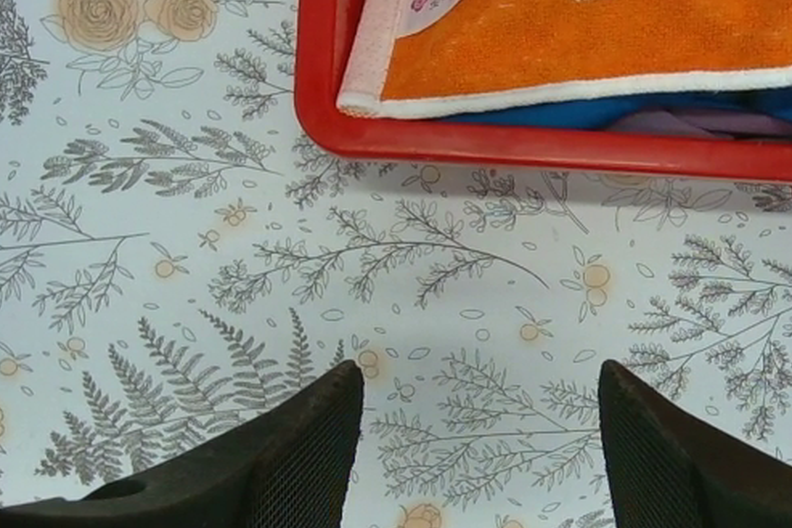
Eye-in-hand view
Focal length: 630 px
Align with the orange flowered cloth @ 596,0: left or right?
Right
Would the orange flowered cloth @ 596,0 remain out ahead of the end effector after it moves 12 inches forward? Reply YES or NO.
NO
